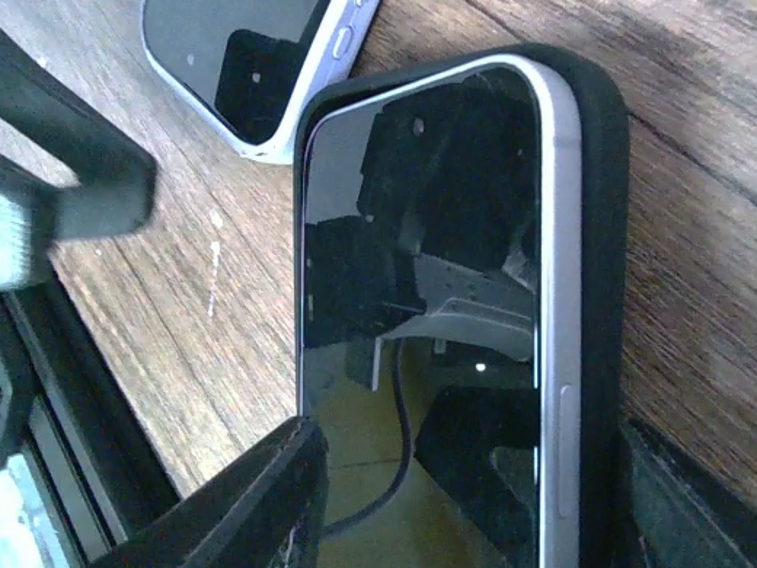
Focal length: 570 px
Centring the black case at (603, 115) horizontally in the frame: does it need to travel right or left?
left
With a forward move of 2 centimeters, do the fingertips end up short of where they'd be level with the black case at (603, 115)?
no
